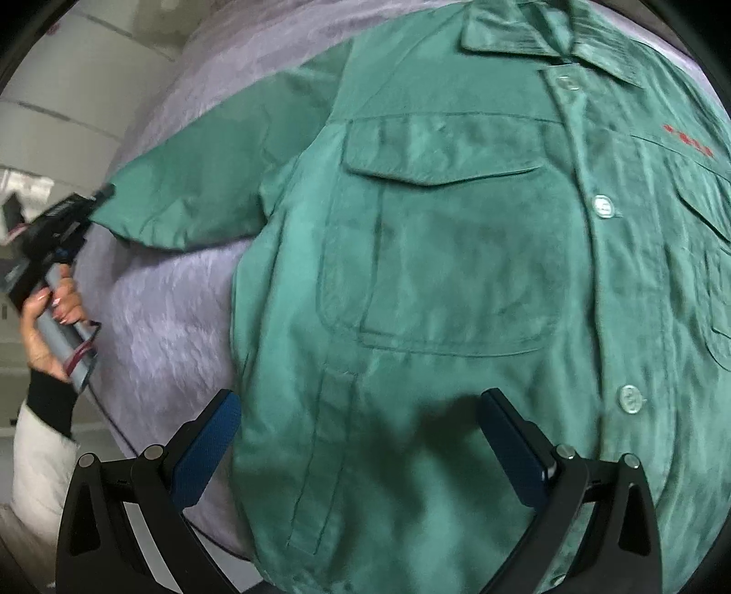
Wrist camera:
Q: Need depth of the spot at pixel (405, 285) from the camera.
A: 13.9 cm.
Q: How far do you reckon the spot at pixel (373, 427) is from the spot at pixel (373, 449)?
A: 1.2 cm.
Q: Is the spot at pixel (518, 439) nearer the camera than the spot at pixel (373, 449), or is it the reverse?
A: The spot at pixel (518, 439).
